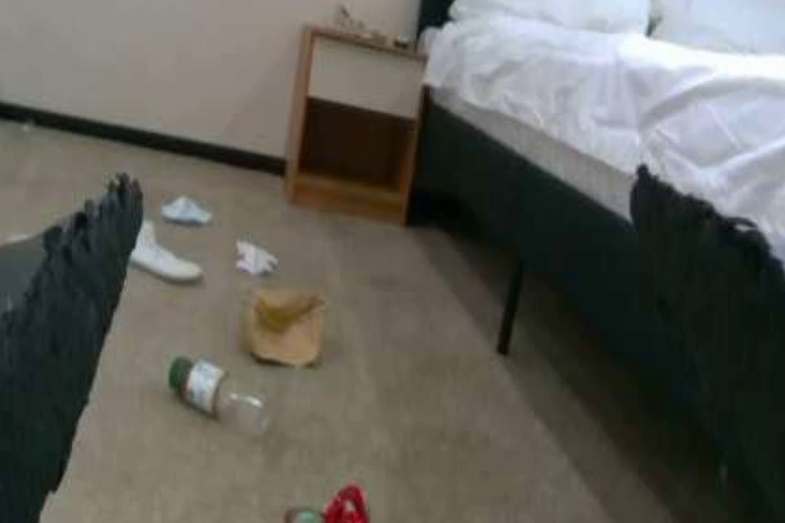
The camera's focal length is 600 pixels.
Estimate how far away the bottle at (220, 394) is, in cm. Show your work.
Physical span ~ 17.2 cm
Opposite edges: (170, 368), (269, 419)
Span in pixels = sqrt((269 - 170)**2 + (419 - 368)**2) = 111 px
Distance = focal length * physical span / span in pixels = 600 * 17.2 / 111 = 93.0 cm
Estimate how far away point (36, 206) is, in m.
1.511
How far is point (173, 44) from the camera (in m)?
2.147
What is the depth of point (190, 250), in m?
1.480
